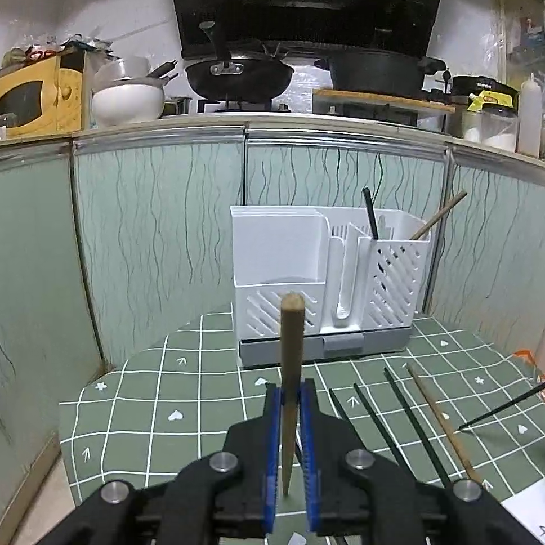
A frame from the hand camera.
If the gripper is at the image centre, which way, right or left, must it move in the image to get away from the yellow box at x=37, y=98?
right

To move the white bowl at x=128, y=98 away from the middle of the image, do I slide it left or right?
left

If the black pot at x=374, y=72 gets towed away from the middle of the image, which side goes last, right or left?
left

